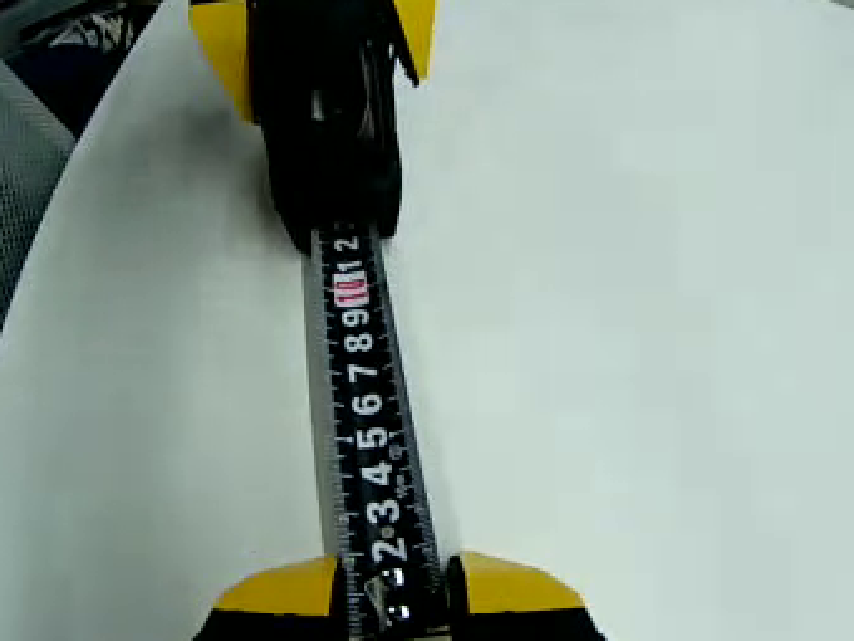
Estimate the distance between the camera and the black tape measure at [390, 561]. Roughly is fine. I'd estimate 11 cm.
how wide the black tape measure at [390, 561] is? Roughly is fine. Approximately 2 cm.
